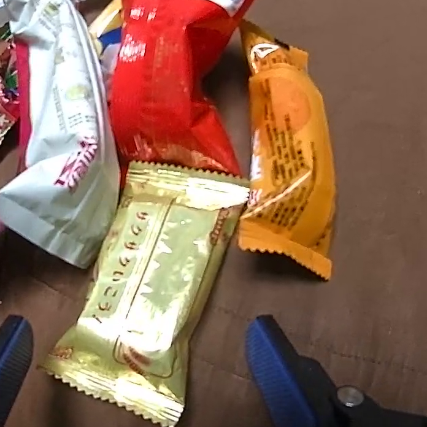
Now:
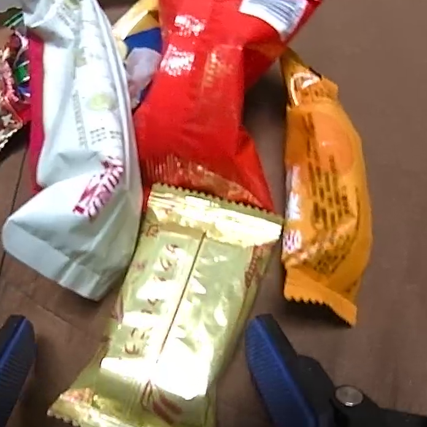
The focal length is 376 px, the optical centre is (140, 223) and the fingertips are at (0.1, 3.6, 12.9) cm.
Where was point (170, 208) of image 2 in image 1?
[145, 182]
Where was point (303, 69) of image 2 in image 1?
[264, 41]
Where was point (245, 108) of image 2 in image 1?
[204, 83]
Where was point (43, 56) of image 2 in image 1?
[28, 58]
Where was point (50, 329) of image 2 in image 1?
[45, 301]
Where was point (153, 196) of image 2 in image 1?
[130, 172]
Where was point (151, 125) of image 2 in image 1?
[116, 108]
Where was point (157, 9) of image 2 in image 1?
[122, 5]
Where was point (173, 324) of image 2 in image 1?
[141, 282]
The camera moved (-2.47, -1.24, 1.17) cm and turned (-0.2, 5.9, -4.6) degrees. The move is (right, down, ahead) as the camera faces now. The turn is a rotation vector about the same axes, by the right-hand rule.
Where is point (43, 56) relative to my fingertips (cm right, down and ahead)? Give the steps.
Same point in image 1: (28, 58)
Lens distortion: large, but it has little effect on this depth
Corrected for the turn = (28, 58) rotated by (0.2, -5.9, 4.6) degrees = (-1, 40)
Shift in x = -1 - 43 = -44 px
Pixels from centre = -1 - 140 = -141 px
Depth = (focal length * move right - pixels from centre * move ahead) / shift = (376 * (-2.47) - (-141) * 1.17) / (-44) = (-928.72 - (-164.97)) / (-44) = -763.75 / (-44) = 17.4 cm
Right of the camera: about -5.0 cm
Down from the camera: about -8.5 cm
Offset = (right, down, depth) - fingertips = (-5.0, -8.5, 17.4) - (0.1, 3.6, 12.9) = (-5.1, -12.1, 4.5) cm
Between the fingers? no
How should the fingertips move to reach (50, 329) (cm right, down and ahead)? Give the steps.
Same point in image 1: (45, 301)
Lens distortion: small
Corrected for the turn = (45, 301) rotated by (0.2, -5.9, 4.6) degrees = (-4, 292)
Shift in x = -4 - 50 = -54 px
Pixels from centre = -4 - 140 = -144 px
Depth = (focal length * move right - pixels from centre * move ahead) / shift = (376 * (-2.47) - (-144) * 1.17) / (-54) = (-928.72 - (-168.48)) / (-54) = -760.24 / (-54) = 14.1 cm
Right of the camera: about -3.6 cm
Down from the camera: about 4.2 cm
Offset = (right, down, depth) - fingertips = (-3.6, 4.2, 14.1) - (0.1, 3.6, 12.9) = (-3.7, 0.6, 1.2) cm
Between the fingers? maybe
